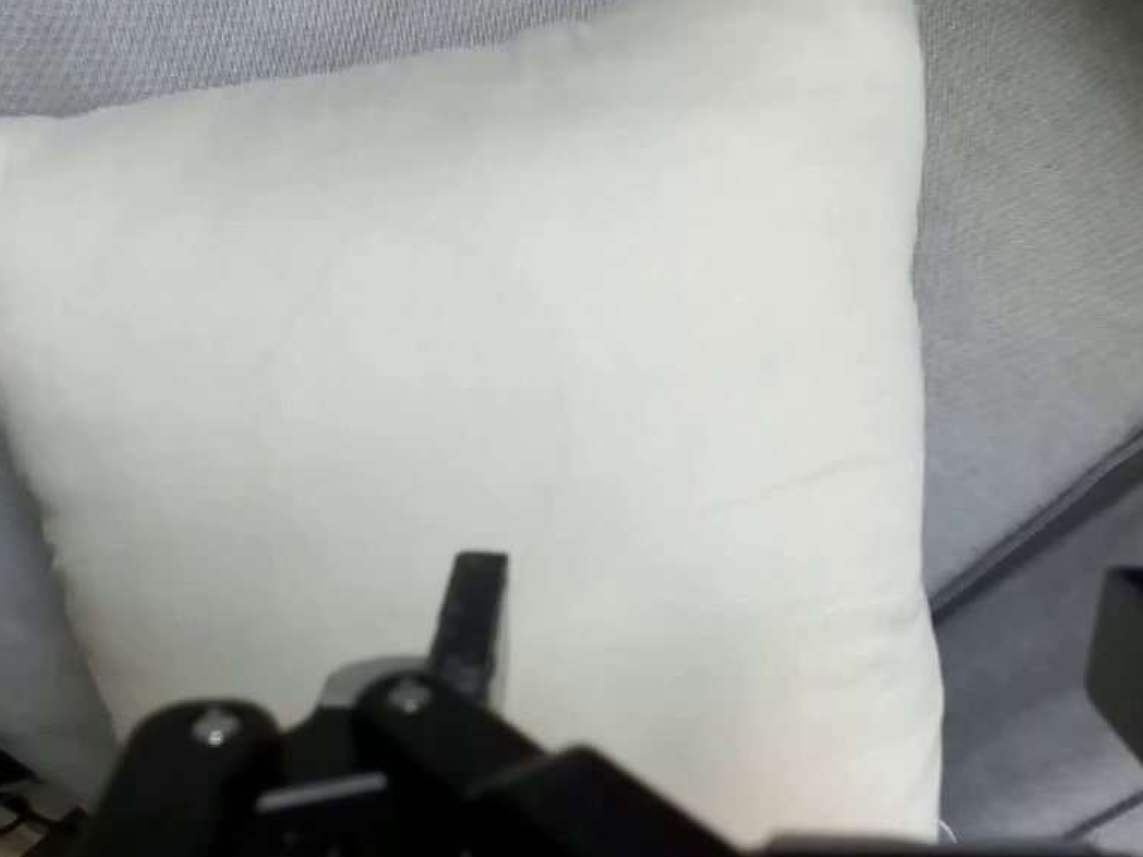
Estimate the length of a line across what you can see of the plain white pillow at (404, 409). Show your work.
Actual span ≈ 23.7 cm
Edges: (1, 421), (921, 394)
Span in pixels = √((921 − 1)² + (421 − 394)²) = 920 px
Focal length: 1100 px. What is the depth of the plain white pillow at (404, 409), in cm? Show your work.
Distance from the camera = focal length × actual span ÷ span in pixels = 1100 × 23.7 ÷ 920 = 28.3 cm
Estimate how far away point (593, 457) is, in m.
0.262
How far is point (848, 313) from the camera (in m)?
0.275
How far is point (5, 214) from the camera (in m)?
0.281
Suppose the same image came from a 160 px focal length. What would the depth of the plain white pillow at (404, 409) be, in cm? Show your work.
Distance from the camera = focal length × actual span ÷ span in pixels = 160 × 23.7 ÷ 920 = 4.1 cm
